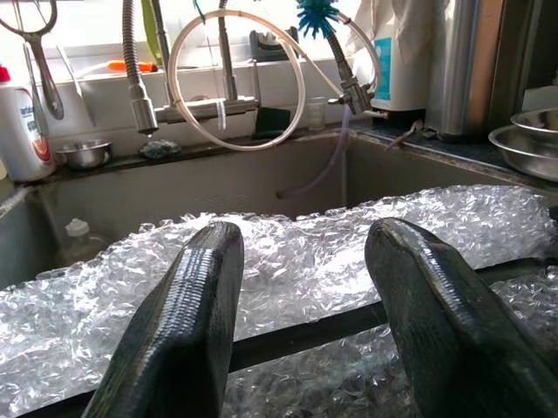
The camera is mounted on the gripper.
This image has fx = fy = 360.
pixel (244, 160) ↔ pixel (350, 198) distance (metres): 0.224
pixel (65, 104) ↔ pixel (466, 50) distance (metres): 0.602
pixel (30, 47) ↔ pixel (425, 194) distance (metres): 0.589
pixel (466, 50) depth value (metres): 0.457
